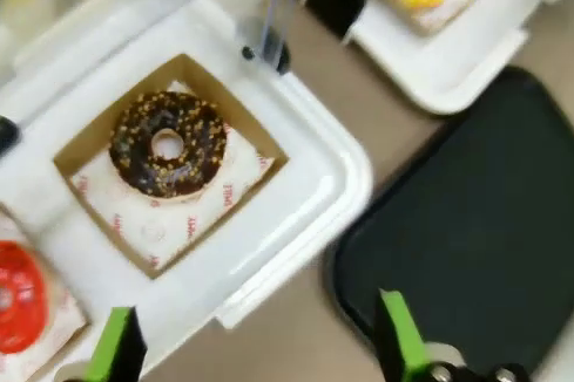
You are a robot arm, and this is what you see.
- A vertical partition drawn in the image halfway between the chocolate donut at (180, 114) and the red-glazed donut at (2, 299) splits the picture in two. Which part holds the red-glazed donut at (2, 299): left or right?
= left
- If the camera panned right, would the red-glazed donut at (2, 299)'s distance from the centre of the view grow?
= yes
